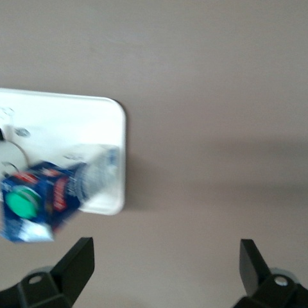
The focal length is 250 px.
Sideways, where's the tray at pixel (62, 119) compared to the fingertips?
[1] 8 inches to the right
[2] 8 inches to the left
2

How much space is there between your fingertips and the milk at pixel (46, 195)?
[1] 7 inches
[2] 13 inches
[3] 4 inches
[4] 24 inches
1

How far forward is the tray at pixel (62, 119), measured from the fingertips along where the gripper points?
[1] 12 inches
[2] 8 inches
1

